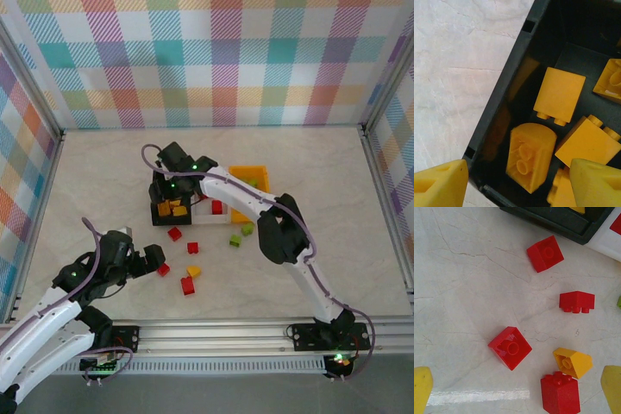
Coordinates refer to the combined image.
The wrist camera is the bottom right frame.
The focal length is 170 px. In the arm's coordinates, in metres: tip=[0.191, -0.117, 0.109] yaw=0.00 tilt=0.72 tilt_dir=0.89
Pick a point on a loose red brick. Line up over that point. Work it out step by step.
Loose red brick: at (510, 347)
Spot straight below the gripper: (472, 351)
Error right in the image ≈ 0.034 m
Error up in the image ≈ 0.004 m
Image right, in the arm's axes = (cos(yaw), sin(yaw)) = (cos(0.00), sin(0.00)) = (1.000, 0.000)
Image up, in the arm's axes = (-sin(yaw), cos(yaw)) = (0.000, 1.000)
Move = error right × image right + error up × image up = 0.034 × (1.000, 0.000) + 0.004 × (0.000, 1.000) = (0.034, 0.004) m
Target = tip + move = (0.191, -0.117) + (0.034, 0.004) = (0.225, -0.113) m
Length of the move = √(0.034² + 0.004²) = 0.034 m
Lined up to begin with (within 0.02 m)? 0.034 ≥ 0.02, so no
